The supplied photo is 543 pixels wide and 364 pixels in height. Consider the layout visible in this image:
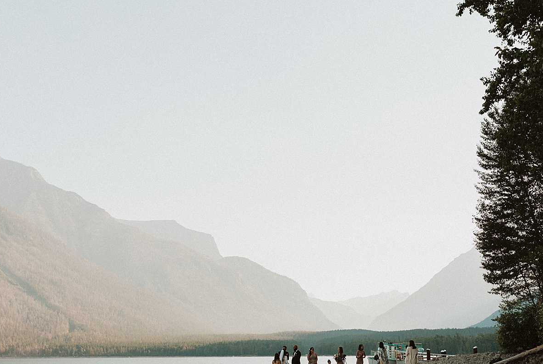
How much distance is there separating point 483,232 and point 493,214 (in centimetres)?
150

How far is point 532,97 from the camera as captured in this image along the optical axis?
19.4 meters

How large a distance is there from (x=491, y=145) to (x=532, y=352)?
15944mm

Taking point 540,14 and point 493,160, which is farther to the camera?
point 493,160

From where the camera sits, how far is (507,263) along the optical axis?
3570 cm

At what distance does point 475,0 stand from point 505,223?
60.3ft

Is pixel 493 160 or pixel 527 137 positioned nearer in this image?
pixel 527 137

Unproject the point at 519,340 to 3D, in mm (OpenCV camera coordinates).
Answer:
(13925, 8898, 30277)

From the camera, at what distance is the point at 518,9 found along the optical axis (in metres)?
19.9

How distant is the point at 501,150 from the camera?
110 ft

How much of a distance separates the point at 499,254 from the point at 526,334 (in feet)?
24.4

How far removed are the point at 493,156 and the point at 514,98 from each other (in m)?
18.1

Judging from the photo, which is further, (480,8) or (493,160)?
(493,160)

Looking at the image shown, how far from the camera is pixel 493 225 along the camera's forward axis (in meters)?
35.8

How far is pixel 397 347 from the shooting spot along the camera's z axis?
2236 inches

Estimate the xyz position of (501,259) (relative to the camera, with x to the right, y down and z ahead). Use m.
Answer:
(15.16, 5.13, 35.83)

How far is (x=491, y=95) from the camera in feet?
74.1

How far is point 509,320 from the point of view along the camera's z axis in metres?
30.8

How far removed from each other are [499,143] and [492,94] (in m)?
2.83

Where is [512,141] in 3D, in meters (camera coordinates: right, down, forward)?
(9.96, -1.66, 22.65)

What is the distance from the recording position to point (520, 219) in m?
34.1
